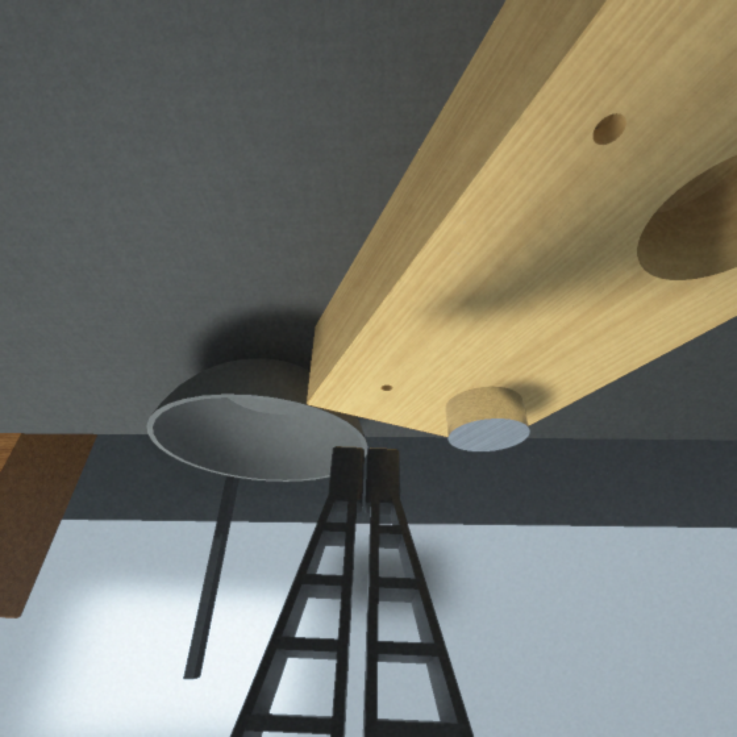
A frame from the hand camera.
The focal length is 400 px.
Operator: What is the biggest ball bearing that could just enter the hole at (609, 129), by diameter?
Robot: About 0.7cm.
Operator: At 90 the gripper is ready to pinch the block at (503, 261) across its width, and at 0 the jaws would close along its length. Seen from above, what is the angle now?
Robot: About 65 degrees.
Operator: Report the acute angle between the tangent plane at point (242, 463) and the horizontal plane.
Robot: About 70 degrees.
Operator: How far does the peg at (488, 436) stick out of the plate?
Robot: About 1.6cm.
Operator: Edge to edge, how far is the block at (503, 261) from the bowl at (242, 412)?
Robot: About 0.6cm.
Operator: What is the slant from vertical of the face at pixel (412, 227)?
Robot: About 0 degrees.
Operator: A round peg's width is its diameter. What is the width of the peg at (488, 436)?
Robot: About 3.5cm.
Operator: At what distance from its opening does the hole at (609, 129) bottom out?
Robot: About 0.7cm.
